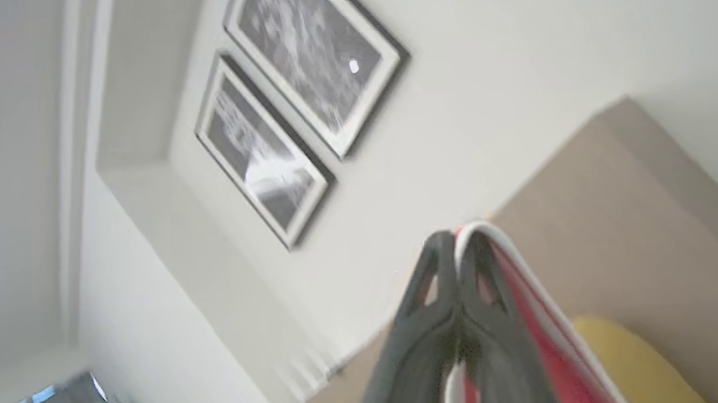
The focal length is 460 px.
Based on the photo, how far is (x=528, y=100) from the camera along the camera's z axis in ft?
3.32

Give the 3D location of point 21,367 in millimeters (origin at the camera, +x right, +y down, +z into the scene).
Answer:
(-2038, 1020, 3142)

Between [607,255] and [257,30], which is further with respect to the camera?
[257,30]

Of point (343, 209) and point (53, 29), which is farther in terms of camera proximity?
point (53, 29)

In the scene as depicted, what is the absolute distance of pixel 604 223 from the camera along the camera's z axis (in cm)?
70.0

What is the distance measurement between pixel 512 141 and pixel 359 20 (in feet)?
1.72

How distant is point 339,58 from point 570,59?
2.120 ft

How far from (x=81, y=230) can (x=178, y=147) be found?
715mm

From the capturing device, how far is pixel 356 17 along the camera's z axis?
1244 millimetres

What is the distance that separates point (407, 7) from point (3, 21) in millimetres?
1288

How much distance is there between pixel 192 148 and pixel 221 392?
98.7 centimetres

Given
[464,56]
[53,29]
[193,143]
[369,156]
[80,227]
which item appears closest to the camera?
[464,56]

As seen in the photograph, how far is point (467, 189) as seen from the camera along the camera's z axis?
119.1 centimetres

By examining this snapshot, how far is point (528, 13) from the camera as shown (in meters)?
0.96

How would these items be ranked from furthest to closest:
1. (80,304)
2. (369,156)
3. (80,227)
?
(80,304), (80,227), (369,156)

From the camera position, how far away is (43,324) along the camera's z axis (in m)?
3.04

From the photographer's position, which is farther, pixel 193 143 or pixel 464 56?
pixel 193 143

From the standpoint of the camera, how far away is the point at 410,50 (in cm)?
119.0

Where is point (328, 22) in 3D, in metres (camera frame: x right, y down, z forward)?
(-0.081, -0.497, 1.309)

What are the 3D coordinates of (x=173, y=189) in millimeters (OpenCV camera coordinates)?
(-765, -49, 2110)

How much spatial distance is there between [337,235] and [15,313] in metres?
2.17

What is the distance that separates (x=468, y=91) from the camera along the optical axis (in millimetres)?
1111

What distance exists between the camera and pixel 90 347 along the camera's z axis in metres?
3.06
